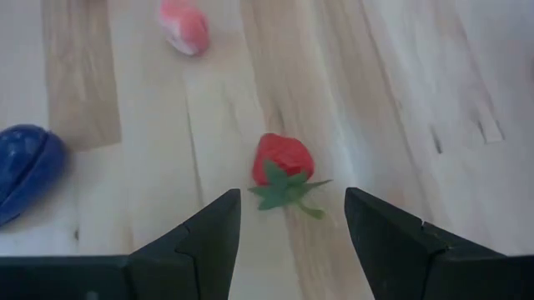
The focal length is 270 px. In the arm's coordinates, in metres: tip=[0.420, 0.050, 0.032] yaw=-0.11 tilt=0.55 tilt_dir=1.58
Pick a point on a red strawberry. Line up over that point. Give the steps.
Red strawberry: pixel (280, 149)
Where the gripper would land: (292, 198)
Offset right in the picture: about -0.007 m
Offset up in the picture: about 0.023 m
Picture right, in the arm's axes = (cos(yaw), sin(yaw)) = (cos(-0.11), sin(-0.11)) = (0.994, -0.110)
Picture up, in the arm's axes = (-sin(yaw), cos(yaw)) = (0.110, 0.994)
Move = offset right * picture right + offset up * picture up = -0.007 * (0.994, -0.110) + 0.023 * (0.110, 0.994) = (-0.004, 0.024) m
Target = tip + move = (0.420, 0.050) + (-0.004, 0.024) = (0.416, 0.074) m
Distance to move = sqrt((-0.004)^2 + 0.024^2) = 0.024 m
Lined up before the move (within 0.02 m)? 0.024 >= 0.02, so no
